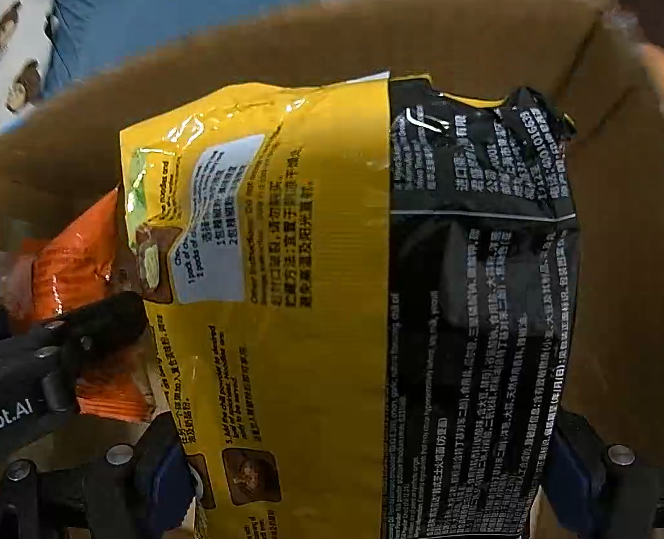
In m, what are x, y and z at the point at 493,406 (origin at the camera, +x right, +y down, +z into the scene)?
(0.030, 0.027, 0.068)

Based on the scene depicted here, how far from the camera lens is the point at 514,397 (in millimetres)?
67

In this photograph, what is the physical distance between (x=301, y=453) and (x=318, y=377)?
1.9cm

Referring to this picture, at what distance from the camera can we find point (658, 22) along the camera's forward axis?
0.843m

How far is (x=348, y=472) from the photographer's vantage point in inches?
2.94

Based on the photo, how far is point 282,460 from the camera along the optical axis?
76mm

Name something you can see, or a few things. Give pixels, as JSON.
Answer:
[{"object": "box", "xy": [660, 240]}, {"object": "orange packet", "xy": [70, 260]}]

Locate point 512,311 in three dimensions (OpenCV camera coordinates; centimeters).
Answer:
(3.1, 0.7, 6.4)

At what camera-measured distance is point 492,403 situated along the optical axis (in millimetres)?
68

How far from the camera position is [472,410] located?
6.9cm

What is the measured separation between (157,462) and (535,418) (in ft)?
0.262

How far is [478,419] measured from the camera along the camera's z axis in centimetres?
6.9

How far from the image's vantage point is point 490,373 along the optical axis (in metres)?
0.066
